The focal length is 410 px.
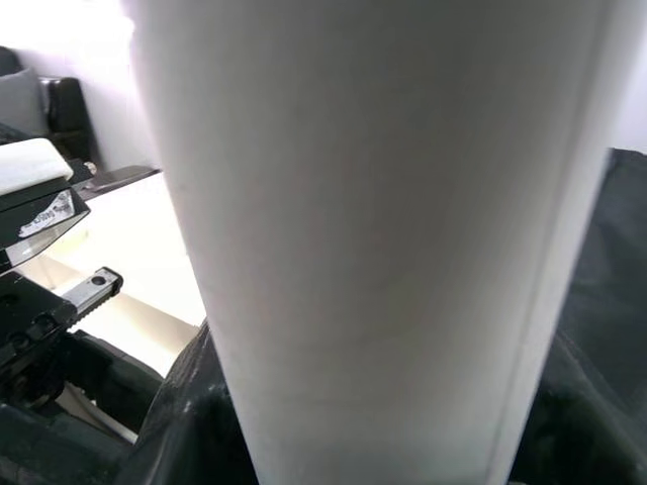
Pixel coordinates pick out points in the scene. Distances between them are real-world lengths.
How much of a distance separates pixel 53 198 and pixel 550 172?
0.421 ft

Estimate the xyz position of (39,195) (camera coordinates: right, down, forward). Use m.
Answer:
(-0.080, -0.012, 0.116)

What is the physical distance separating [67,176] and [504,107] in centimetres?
12.4

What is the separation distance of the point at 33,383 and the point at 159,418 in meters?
0.12

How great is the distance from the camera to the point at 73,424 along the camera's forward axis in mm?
136

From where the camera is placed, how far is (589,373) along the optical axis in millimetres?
61

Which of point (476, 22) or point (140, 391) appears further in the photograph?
point (140, 391)

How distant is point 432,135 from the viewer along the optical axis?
0.04 metres

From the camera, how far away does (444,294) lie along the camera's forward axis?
4.9 cm

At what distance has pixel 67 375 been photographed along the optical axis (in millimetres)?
161

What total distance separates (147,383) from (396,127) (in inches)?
6.02

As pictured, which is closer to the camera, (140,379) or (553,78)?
(553,78)

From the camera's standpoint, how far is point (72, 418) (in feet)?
0.46

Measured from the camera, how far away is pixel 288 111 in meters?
0.04

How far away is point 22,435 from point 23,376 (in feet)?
0.07

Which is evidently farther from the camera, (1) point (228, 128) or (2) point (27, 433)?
(2) point (27, 433)

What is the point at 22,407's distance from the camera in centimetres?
13.8

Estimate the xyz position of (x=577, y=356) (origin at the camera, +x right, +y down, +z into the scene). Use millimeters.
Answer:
(40, 18, 63)

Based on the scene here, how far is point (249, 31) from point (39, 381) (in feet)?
0.54

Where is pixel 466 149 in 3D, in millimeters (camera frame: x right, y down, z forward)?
(15, -9, 41)

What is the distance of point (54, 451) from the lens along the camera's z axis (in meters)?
0.13
